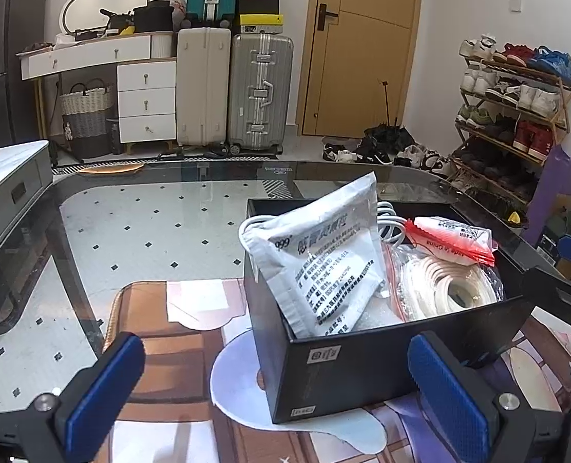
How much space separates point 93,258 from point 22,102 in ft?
6.317

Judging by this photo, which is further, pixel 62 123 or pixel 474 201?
pixel 62 123

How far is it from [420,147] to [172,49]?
1.746 meters

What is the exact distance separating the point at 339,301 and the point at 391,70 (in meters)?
2.556

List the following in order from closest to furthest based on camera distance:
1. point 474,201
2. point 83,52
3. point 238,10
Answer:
1. point 474,201
2. point 83,52
3. point 238,10

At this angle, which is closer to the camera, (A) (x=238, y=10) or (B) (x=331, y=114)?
(A) (x=238, y=10)

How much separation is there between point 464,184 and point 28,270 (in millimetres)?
2002

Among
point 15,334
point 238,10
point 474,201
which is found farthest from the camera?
point 238,10

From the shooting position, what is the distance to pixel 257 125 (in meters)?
1.729

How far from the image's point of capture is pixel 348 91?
2.213 meters

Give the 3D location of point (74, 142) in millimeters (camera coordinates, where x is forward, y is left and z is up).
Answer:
(1590, 1304, 570)

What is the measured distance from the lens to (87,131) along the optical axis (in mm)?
1548

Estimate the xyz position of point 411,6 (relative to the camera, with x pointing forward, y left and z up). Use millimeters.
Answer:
(1883, -1000, 1785)

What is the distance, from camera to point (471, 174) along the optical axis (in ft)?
5.433

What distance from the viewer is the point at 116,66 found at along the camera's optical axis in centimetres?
144.0

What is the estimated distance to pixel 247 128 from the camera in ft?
5.682

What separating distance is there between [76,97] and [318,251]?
1931mm

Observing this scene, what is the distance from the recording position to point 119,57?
1.336m

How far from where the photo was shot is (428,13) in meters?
1.832

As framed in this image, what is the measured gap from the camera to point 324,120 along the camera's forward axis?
2.318m

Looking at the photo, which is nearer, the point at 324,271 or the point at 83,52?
the point at 324,271

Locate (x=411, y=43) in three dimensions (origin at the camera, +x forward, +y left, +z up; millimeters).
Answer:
(2059, -1009, 1509)

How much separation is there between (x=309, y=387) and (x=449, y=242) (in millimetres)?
116
